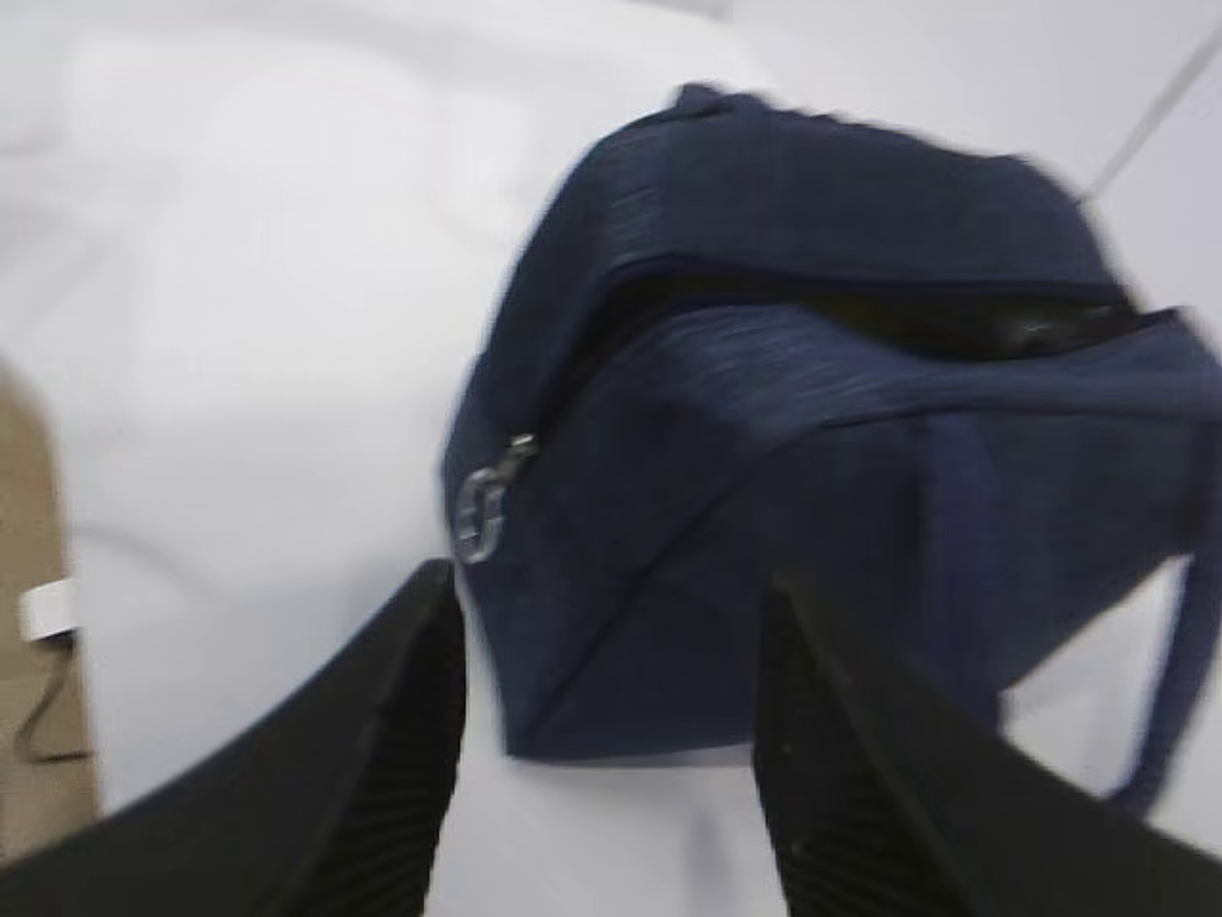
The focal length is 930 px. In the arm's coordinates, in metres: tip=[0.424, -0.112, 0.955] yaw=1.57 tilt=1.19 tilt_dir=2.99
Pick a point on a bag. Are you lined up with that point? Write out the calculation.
Bag: pixel (804, 459)
Going straight down, the gripper lands: below the image
Gap right in the image ~ 0.064 m
Gap up in the image ~ 0.074 m
Image right, in the arm's axes = (cos(yaw), sin(yaw)) = (cos(1.57), sin(1.57)) = (0.001, 1.000)
Image up, in the arm's axes = (-sin(yaw), cos(yaw)) = (-1.000, 0.001)
Move = gap right * image right + gap up * image up = 0.064 * (0.001, 1.000) + 0.074 * (-1.000, 0.001) = (-0.074, 0.064) m
Target = tip + move = (0.424, -0.112) + (-0.074, 0.064) = (0.350, -0.048) m
Length of the move = sqrt((-0.074)**2 + 0.064**2) = 0.098 m
Lined up (within 0.02 m)? 0.098 >= 0.02, so no
